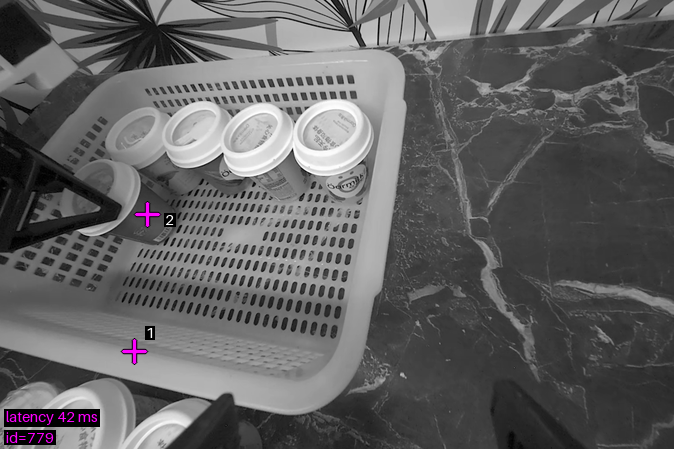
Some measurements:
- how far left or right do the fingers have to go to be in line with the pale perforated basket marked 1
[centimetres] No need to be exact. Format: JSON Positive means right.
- {"right_cm": -14}
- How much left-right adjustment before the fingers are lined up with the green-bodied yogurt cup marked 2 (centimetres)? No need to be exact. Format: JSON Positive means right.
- {"right_cm": -22}
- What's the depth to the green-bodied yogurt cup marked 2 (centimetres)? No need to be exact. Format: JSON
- {"estimate_cm": 30}
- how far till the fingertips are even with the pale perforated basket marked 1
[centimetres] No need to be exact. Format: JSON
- {"estimate_cm": 6}
